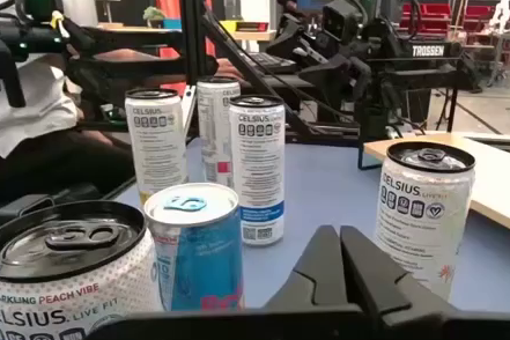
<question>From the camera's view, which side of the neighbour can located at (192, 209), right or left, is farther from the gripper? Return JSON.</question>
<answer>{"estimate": "left"}</answer>
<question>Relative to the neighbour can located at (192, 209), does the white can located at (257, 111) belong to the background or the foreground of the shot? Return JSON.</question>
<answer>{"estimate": "the background"}</answer>
